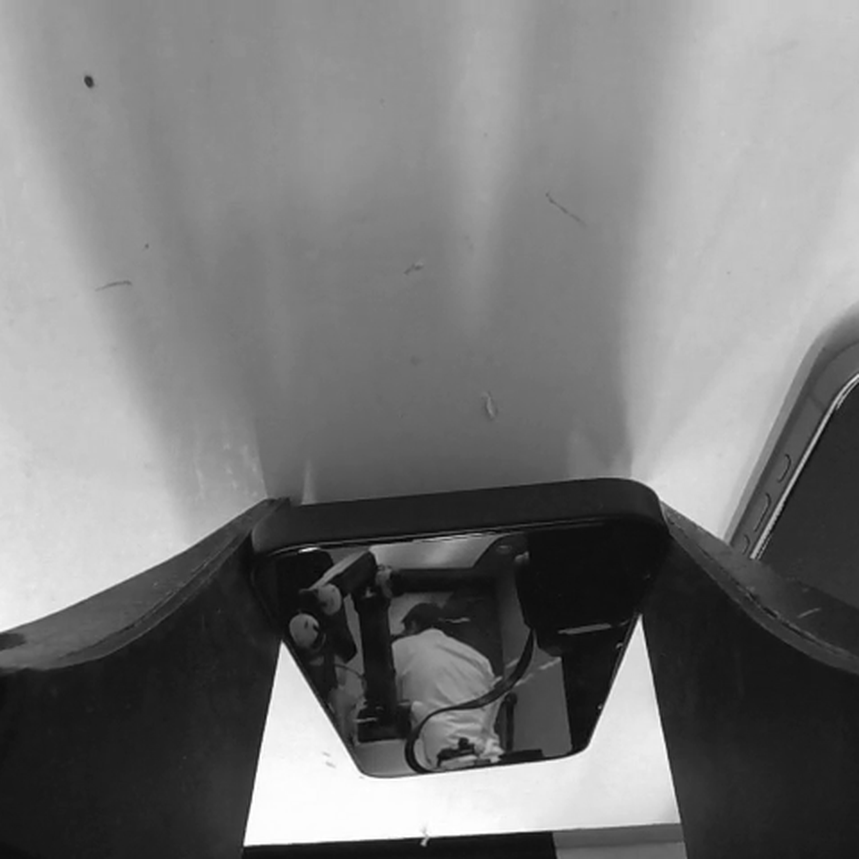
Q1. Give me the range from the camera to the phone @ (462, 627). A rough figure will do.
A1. In this image, the depth of the phone @ (462, 627) is roughly 148 millimetres.

